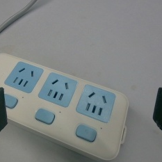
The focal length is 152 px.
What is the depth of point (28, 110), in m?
0.150
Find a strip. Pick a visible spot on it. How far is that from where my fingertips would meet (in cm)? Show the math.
Where the fingertips would meet: pixel (77, 92), depth ≈ 11.2 cm
Strip: pixel (49, 110), depth ≈ 15.0 cm
Ahead = object depth − fingertip depth = 15.0 − 11.2 = 3.8 cm
Right of the fingertips ≈ -2.5 cm
Down from the fingertips ≈ 2.0 cm
Distance = √(ahead² + right² + down²) = √(3.8² + (-2.5)² + 2.0²) = 5.0 cm
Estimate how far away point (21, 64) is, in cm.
17.8
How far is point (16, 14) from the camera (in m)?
0.261
